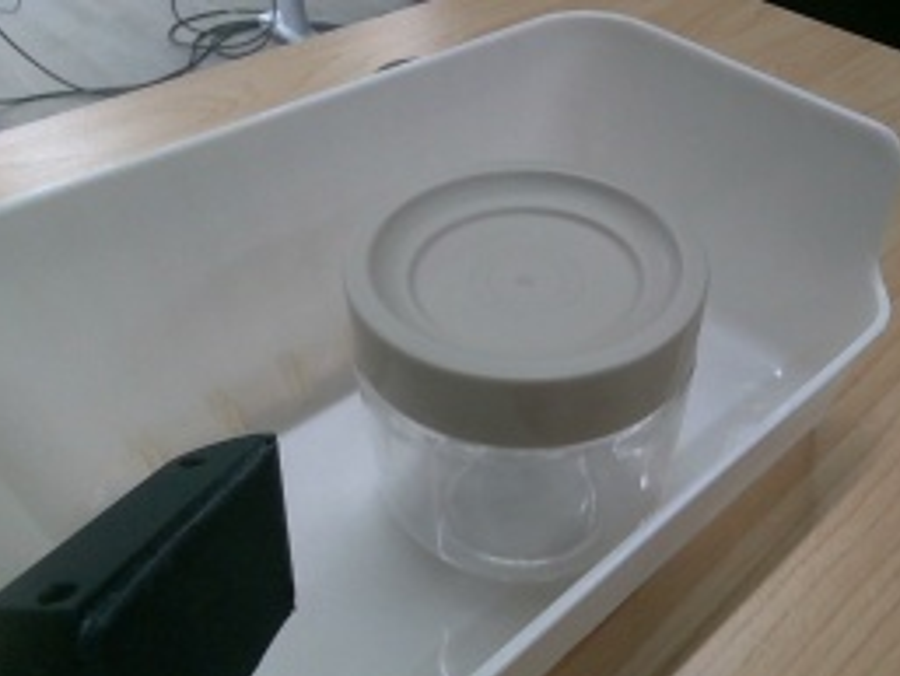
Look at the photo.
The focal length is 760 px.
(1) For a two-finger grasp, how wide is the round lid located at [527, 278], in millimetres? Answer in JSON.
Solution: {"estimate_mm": 71}
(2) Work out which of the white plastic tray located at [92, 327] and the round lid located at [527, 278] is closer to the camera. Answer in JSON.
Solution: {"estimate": "round lid"}
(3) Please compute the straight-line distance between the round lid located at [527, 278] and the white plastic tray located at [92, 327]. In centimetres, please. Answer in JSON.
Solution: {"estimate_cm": 11.7}
